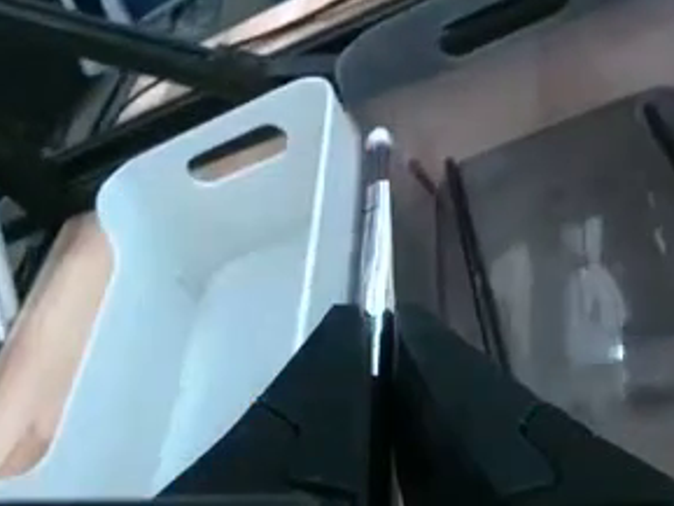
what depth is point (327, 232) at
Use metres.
0.275 metres
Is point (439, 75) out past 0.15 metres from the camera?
yep
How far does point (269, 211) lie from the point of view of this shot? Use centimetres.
38.2 centimetres
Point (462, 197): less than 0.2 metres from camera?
nope
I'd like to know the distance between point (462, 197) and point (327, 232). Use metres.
0.099 metres
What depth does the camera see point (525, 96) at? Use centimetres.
35.6 centimetres
